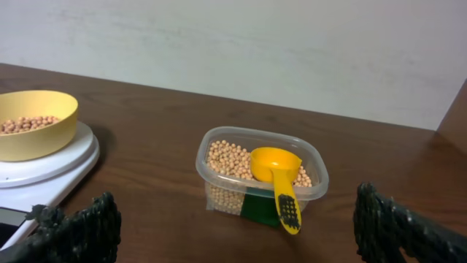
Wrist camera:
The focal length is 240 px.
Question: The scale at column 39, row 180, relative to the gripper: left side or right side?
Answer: left

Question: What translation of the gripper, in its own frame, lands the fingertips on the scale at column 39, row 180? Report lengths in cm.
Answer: left by 21.9 centimetres, down by 9.1 centimetres, forward by 14.6 centimetres

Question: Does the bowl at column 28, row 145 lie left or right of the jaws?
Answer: left

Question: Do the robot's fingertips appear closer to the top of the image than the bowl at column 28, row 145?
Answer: no

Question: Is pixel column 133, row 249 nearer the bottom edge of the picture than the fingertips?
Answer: yes

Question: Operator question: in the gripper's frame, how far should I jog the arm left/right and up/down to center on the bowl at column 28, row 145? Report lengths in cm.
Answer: left by 22.6 centimetres, down by 5.2 centimetres

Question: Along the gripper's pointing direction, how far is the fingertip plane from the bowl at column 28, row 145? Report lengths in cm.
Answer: roughly 15.6 centimetres

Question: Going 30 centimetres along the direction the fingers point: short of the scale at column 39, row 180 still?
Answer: no

